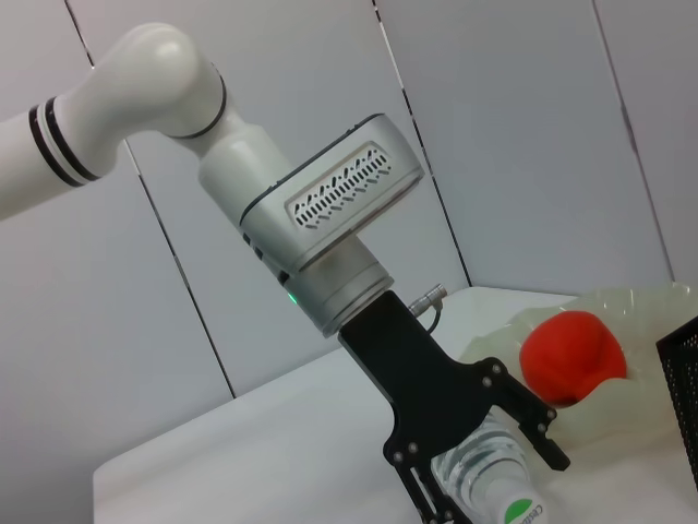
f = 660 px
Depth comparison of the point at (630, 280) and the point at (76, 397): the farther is the point at (76, 397).
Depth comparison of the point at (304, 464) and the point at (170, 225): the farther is the point at (170, 225).
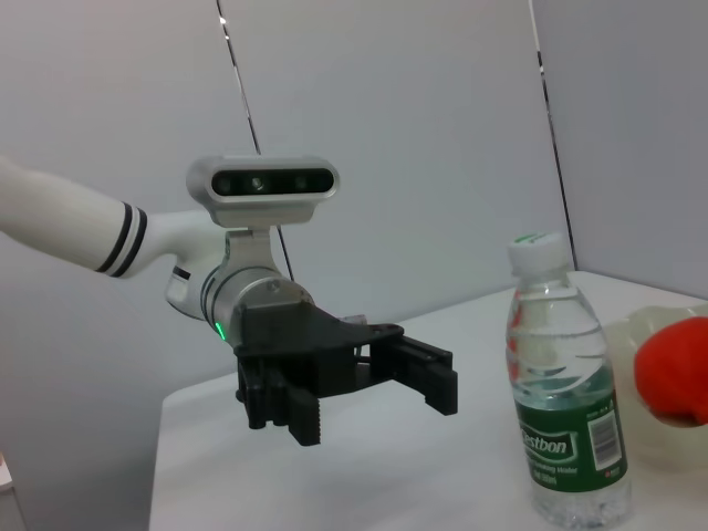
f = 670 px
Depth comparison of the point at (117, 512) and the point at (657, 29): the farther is the point at (117, 512).
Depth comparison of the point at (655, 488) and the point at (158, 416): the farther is the point at (158, 416).
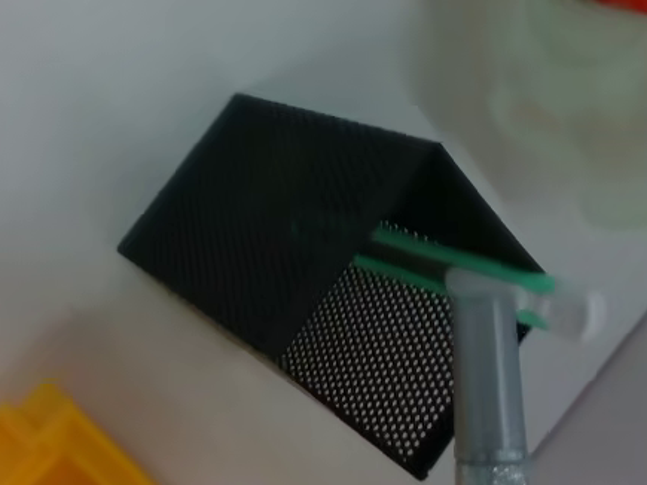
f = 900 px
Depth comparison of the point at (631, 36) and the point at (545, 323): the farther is the point at (631, 36).
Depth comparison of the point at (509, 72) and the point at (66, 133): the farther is the point at (509, 72).
